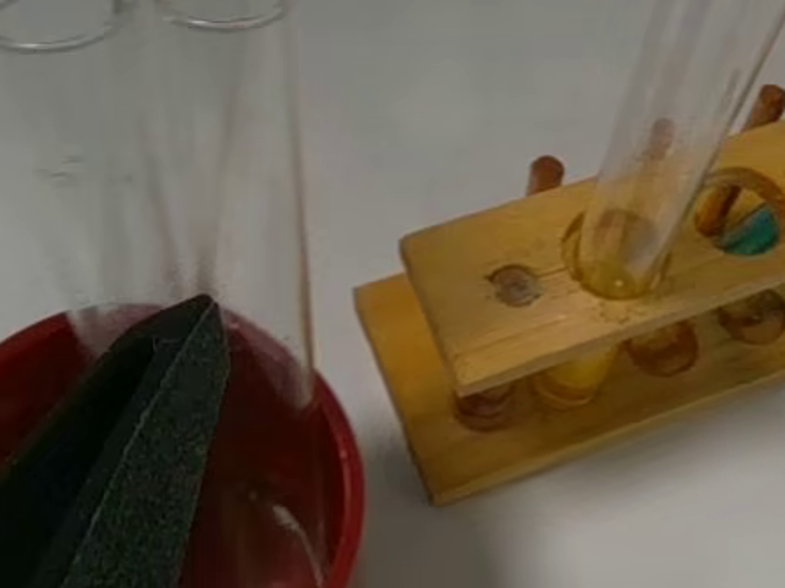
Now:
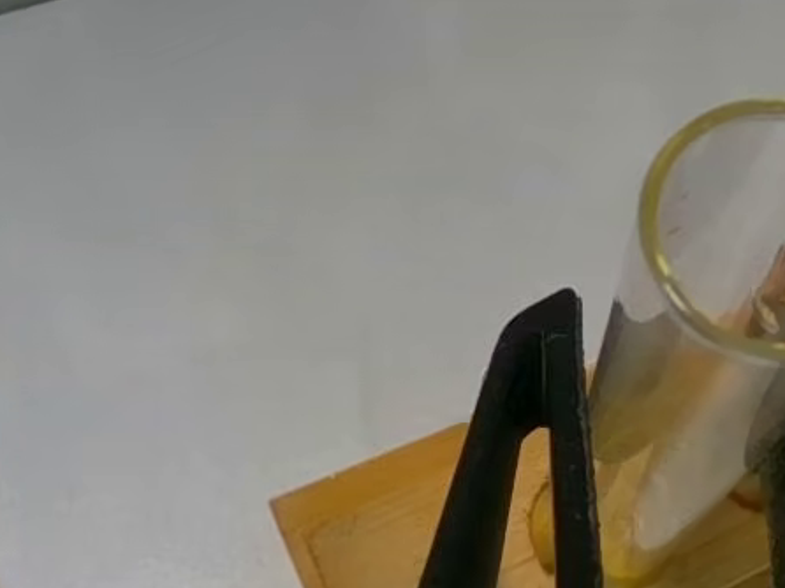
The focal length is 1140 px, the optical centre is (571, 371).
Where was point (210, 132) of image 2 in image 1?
[313, 18]
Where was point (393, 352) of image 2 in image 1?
[454, 193]
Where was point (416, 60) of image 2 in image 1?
out of view
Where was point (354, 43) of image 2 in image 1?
out of view
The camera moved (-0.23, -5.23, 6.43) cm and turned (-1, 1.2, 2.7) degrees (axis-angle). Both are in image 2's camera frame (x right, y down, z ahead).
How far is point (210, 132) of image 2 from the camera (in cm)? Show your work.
Same point in image 1: (313, 18)
Lens distortion: small
Corrected for the turn = (313, 18) rotated by (1, -1.2, -2.7) degrees = (269, 7)
Parallax in y = 7 − 132 = -125 px
Pixels from centre = 7 − 371 = -364 px
Depth = (focal length × move down − pixels from centre × move ahead) ÷ parallax = (1140 × (-5.23) − (-364) × 6.43) ÷ (-125) = (-5962.2 − (-2340.52)) ÷ (-125) = -3621.68 ÷ (-125) = 29.0 cm
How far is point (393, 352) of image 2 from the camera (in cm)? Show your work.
Same point in image 1: (454, 193)
Lens distortion: small
Corrected for the turn = (454, 193) rotated by (1, -1.2, -2.7) degrees = (421, 178)
Parallax in y = 178 − 352 = -174 px
Pixels from centre = 178 − 371 = -193 px
Depth = (focal length × move down − pixels from centre × move ahead) ÷ parallax = (1140 × (-5.23) − (-193) × 6.43) ÷ (-174) = (-5962.2 − (-1240.99)) ÷ (-174) = -4721.21 ÷ (-174) = 27.1 cm
